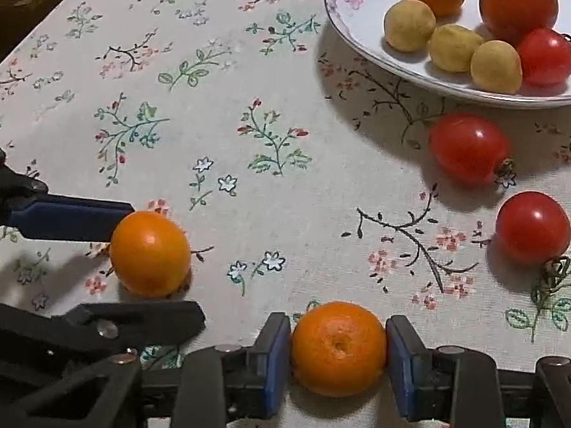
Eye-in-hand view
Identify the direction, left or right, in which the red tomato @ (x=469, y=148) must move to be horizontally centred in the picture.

left

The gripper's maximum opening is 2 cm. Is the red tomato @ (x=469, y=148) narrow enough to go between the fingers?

nope

